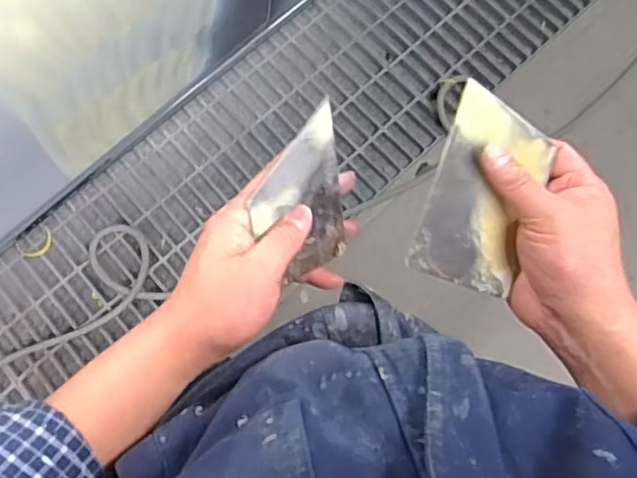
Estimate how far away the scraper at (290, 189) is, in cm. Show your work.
Edge pixels: (320, 102), (336, 256)
Real size ≈ 9.6 cm
Size in pixels = √((336 - 320)² + (256 - 102)²) = 155 px
Focal length ≈ 620 px
Depth = focal length · real size / size in pixels = 620 · 9.6 / 155 = 38.4 cm
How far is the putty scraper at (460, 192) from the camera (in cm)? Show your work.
Edge pixels: (513, 109), (455, 283)
Real size ≈ 11.4 cm
Size in pixels = √((513 - 455)² + (283 - 109)²) = 183 px
Depth = focal length · real size / size in pixels = 620 · 11.4 / 183 = 38.6 cm
